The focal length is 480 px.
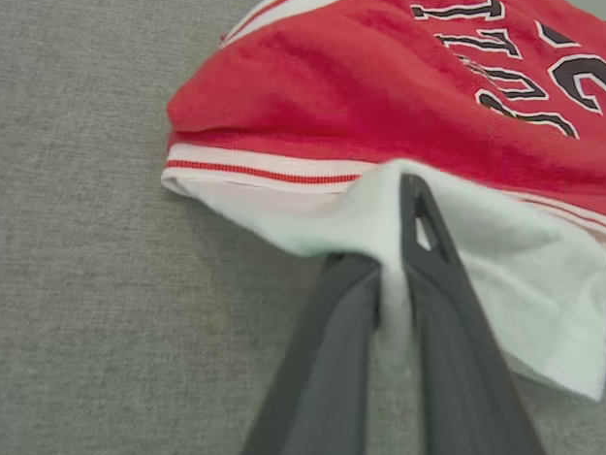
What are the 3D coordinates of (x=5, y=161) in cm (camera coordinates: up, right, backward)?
(2.1, -9.0, -15.6)

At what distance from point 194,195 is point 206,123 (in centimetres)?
2.4

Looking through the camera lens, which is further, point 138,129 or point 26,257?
point 138,129

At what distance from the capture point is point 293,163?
159 millimetres

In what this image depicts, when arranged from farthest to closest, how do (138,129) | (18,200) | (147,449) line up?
1. (138,129)
2. (18,200)
3. (147,449)

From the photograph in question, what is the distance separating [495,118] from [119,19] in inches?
6.56

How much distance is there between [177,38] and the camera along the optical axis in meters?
0.21

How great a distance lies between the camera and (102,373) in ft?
0.42

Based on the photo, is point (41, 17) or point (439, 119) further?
point (41, 17)

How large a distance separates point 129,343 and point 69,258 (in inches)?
1.21

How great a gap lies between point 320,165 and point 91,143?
0.08m

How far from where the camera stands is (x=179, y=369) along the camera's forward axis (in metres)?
0.13

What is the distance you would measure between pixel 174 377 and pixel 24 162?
83mm

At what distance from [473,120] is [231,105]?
0.09 meters

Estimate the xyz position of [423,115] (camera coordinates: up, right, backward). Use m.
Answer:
(0.041, 0.044, -0.166)

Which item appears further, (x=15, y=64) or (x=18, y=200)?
(x=15, y=64)

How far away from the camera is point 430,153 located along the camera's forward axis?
0.564 feet

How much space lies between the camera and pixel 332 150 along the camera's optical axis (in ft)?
0.54

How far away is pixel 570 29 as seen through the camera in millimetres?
288

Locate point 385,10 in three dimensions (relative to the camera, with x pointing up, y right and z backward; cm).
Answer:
(8.9, 3.3, -18.0)

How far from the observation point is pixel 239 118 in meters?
0.16

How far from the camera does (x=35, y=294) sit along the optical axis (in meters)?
0.14

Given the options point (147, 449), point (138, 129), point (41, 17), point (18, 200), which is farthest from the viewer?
point (41, 17)
